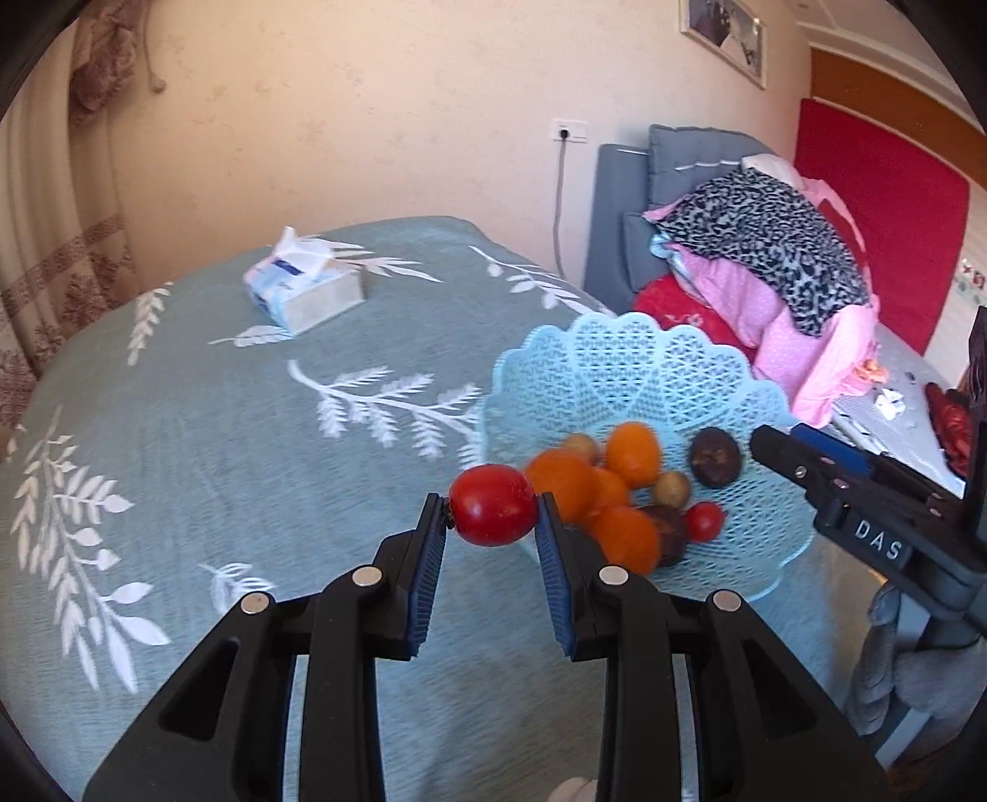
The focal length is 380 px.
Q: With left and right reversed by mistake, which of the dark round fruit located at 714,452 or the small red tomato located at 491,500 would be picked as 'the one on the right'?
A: the small red tomato
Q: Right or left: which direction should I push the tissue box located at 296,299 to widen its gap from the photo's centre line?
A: left
